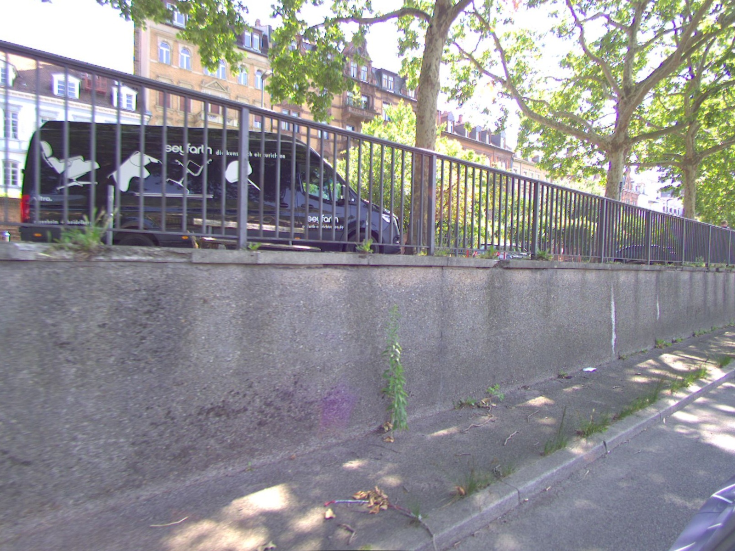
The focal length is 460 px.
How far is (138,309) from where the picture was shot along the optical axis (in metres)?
2.63

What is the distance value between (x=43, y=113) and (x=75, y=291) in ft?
3.06

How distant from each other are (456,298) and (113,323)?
119 inches

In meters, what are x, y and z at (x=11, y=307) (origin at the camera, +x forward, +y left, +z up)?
(2.25, 1.77, -0.16)

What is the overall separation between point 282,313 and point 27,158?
7.64 metres

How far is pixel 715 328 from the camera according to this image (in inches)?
418

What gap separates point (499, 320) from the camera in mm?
5028

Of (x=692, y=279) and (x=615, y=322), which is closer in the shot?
(x=615, y=322)

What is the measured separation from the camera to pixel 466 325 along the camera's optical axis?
4634mm

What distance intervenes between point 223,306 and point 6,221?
122 centimetres

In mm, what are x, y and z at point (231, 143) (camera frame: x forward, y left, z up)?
(2971, 893, 830)

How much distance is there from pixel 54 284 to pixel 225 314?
961 millimetres

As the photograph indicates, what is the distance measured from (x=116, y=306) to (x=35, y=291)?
39 cm

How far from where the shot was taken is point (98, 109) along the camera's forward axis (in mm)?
2563

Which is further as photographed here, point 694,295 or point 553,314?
point 694,295

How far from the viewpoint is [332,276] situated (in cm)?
354

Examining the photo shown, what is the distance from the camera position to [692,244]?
32.9 ft

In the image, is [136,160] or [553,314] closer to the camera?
[553,314]

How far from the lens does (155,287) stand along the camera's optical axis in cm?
269

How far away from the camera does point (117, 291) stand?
2.56 metres

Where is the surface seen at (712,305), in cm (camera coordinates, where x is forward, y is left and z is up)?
(1050, -784, -65)

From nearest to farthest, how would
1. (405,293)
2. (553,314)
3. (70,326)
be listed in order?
(70,326)
(405,293)
(553,314)

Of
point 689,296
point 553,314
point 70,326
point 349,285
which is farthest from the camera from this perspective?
point 689,296
